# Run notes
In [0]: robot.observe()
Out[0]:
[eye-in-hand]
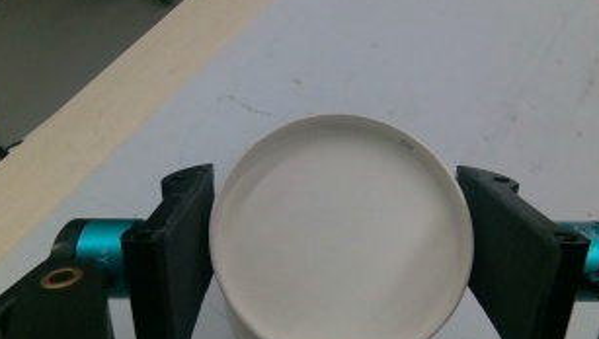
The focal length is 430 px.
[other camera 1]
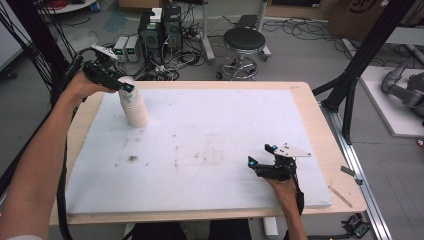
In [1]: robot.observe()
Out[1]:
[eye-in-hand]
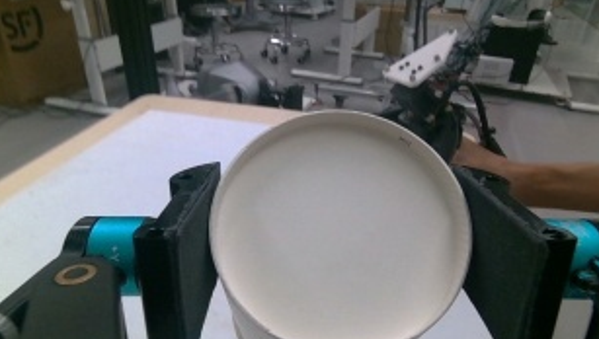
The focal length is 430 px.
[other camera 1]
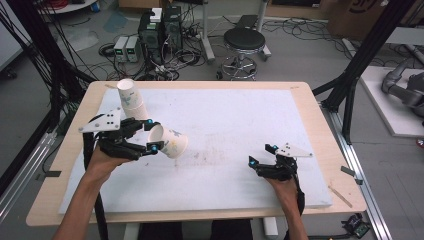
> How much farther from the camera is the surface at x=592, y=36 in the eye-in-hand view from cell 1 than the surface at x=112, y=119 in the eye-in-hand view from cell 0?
324.1 centimeters.
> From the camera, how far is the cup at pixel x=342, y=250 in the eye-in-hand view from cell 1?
7.8 centimeters.
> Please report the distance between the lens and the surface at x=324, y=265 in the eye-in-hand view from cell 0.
7.6 centimeters.
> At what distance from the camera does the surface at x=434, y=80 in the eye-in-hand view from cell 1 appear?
37.7 centimeters.
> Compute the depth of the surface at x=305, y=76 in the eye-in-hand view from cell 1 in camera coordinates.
281.6 centimeters.
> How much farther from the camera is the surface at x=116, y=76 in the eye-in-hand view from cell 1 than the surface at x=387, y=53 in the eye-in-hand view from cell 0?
226.7 centimeters.
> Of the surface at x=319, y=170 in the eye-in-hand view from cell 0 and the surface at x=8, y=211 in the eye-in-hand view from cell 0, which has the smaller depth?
The surface at x=319, y=170 in the eye-in-hand view from cell 0.
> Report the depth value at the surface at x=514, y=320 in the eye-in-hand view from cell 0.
7.5 centimeters.
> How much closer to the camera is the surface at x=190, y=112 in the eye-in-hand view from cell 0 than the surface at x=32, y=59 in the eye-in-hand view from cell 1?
193.2 centimeters.
